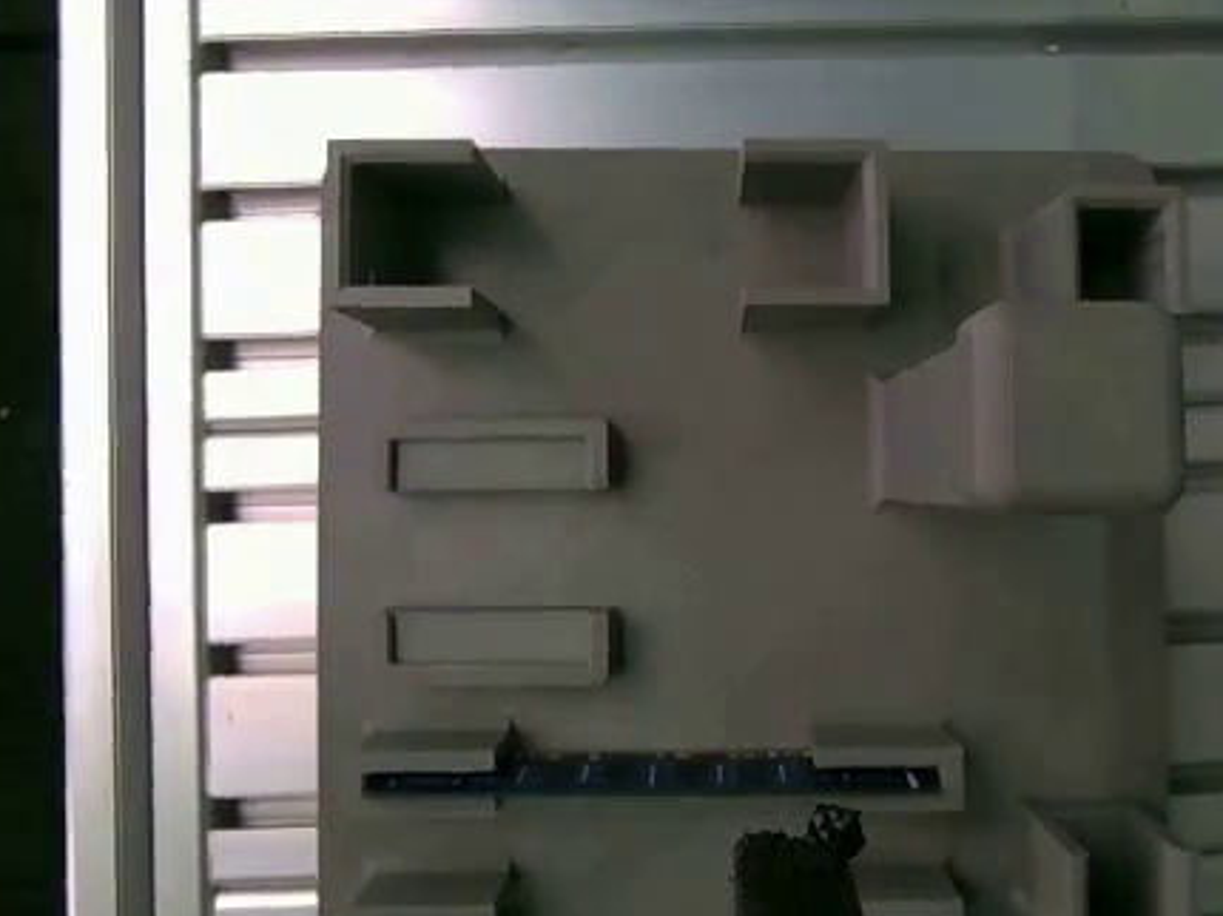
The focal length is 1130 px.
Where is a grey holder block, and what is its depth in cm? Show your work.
Pixel: (1045, 411)
Opposite edges: (1026, 302), (1026, 507)
Size in the image = 507 − 302 = 205 px
Actual size ≈ 2.8 cm
Depth = focal length × actual size / size in the image = 1130 × 2.8 / 205 = 15.4 cm
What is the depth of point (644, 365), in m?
0.287
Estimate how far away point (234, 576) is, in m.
0.291
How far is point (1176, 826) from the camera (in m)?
0.295
